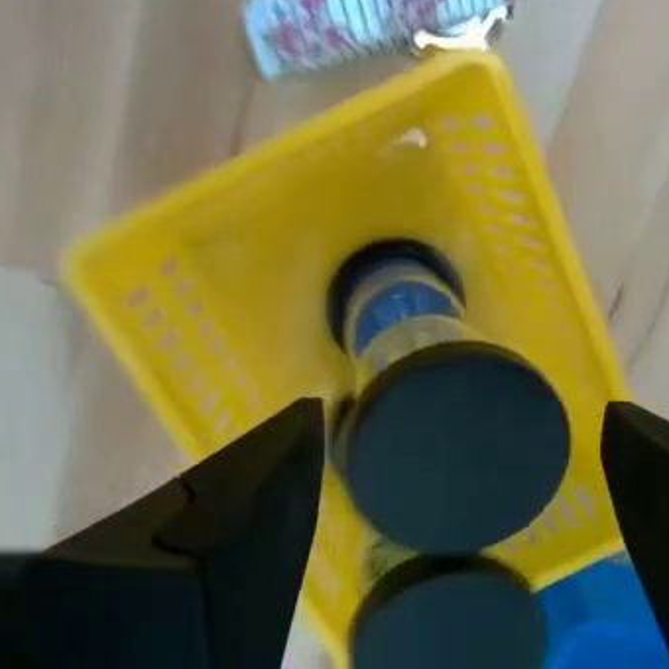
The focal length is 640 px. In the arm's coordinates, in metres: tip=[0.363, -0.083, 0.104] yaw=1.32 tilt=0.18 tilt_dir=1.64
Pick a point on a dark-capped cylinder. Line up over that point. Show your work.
Dark-capped cylinder: at (453, 433)
Spot straight below the gripper: (450, 398)
Gap right in the image ~ 0.001 m
Gap up in the image ~ -0.007 m
Image right, in the arm's axes = (cos(yaw), sin(yaw)) = (cos(1.32), sin(1.32)) = (0.248, 0.969)
Image up, in the arm's axes = (-sin(yaw), cos(yaw)) = (-0.969, 0.248)
Move = gap right * image right + gap up * image up = 0.001 * (0.248, 0.969) + (-0.007) * (-0.969, 0.248) = (0.007, -0.001) m
Target = tip + move = (0.363, -0.083) + (0.007, -0.001) = (0.370, -0.084) m
Distance to move = sqrt(0.007**2 + (-0.001)**2) = 0.007 m
Lined up before the move (within 0.02 m)? 0.007 < 0.02, so yes
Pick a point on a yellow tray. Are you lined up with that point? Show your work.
Yellow tray: at (168, 315)
Spot straight below the gripper: (450, 398)
Gap right in the image ~ -0.064 m
Gap up in the image ~ -0.001 m
Image right, in the arm's axes = (cos(yaw), sin(yaw)) = (cos(1.32), sin(1.32)) = (0.248, 0.969)
Image up, in the arm's axes = (-sin(yaw), cos(yaw)) = (-0.969, 0.248)
Move = gap right * image right + gap up * image up = -0.064 * (0.248, 0.969) + (-0.001) * (-0.969, 0.248) = (-0.015, -0.062) m
Target = tip + move = (0.363, -0.083) + (-0.015, -0.062) = (0.348, -0.145) m
Distance to move = sqrt((-0.015)**2 + (-0.062)**2) = 0.064 m
Lined up (within 0.02 m)? 0.064 >= 0.02, so no
